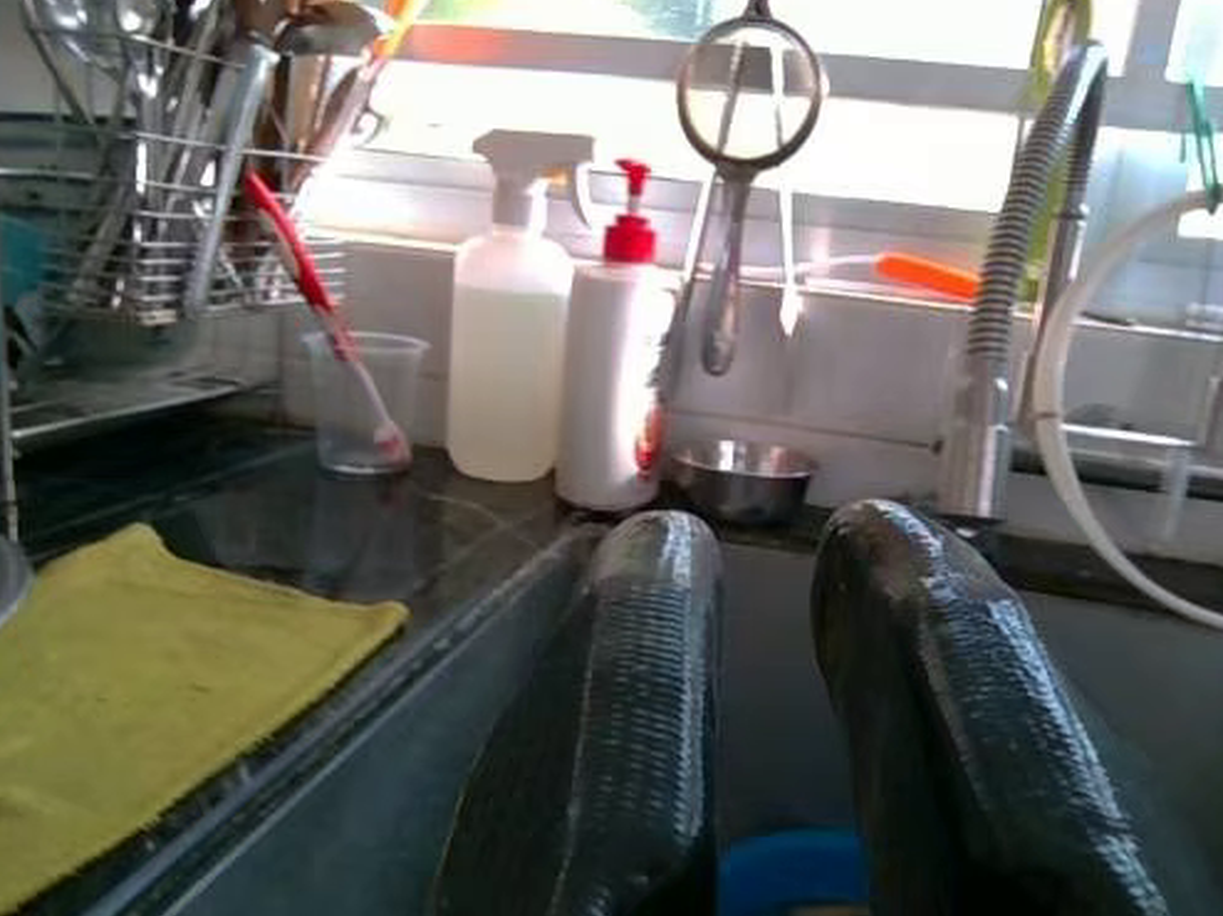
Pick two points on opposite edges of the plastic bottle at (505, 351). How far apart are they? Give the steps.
True size ≈ 20.3 cm
Edges: (490, 480), (533, 131)
Size in the image = √((533 - 490)² + (480 - 131)²) = 352 px
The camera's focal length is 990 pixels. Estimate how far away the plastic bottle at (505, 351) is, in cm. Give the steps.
Depth = focal length · true size / size in the image = 990 · 20.3 / 352 = 57.1 cm
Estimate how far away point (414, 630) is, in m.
0.38
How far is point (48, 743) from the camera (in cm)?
27.0
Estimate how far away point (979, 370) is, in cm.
34.3
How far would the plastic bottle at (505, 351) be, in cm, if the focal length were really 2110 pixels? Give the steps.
Depth = focal length · true size / size in the image = 2110 · 20.3 / 352 = 121.7 cm
